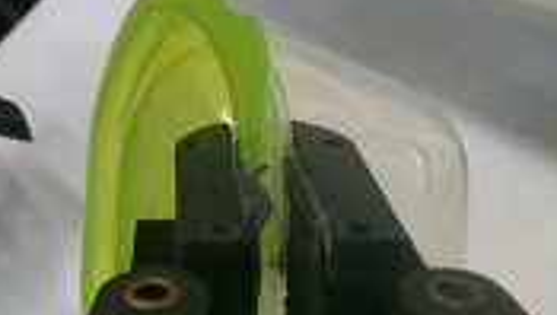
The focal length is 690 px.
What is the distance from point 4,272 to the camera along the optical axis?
0.336 metres

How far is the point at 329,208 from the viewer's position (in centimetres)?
8.3

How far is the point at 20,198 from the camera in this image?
1.187 ft

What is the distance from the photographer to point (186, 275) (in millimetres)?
74

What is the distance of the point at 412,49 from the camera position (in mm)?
276

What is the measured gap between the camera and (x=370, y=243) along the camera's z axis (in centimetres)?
7.7

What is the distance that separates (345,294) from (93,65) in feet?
1.132

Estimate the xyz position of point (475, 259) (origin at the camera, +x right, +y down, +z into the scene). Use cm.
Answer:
(5.9, 3.1, 21.8)

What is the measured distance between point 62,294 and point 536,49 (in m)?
0.218

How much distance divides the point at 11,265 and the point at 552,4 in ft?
0.872

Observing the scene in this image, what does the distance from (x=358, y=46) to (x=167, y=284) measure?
231mm

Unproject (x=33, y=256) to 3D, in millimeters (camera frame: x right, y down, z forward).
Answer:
(-121, 49, 330)

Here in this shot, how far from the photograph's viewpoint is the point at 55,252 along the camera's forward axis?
0.323 m

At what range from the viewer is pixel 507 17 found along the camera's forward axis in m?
0.257
